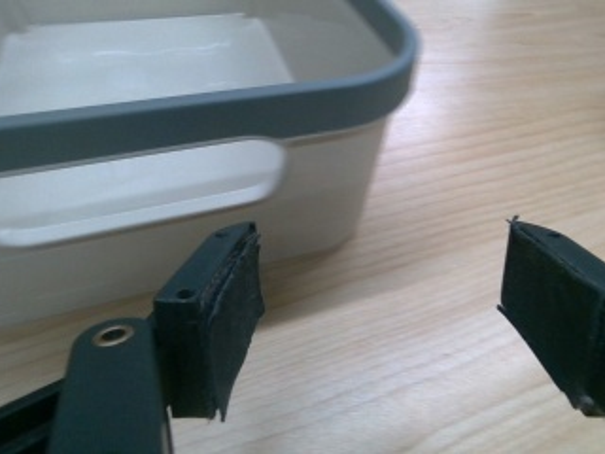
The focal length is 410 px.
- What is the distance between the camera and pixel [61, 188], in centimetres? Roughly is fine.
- 21 centimeters
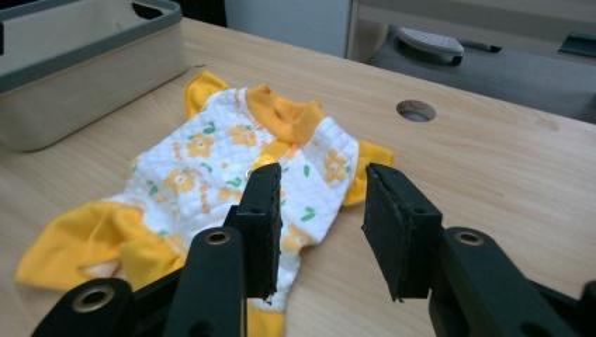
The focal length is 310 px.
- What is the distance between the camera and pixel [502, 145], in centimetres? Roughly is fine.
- 34 centimeters
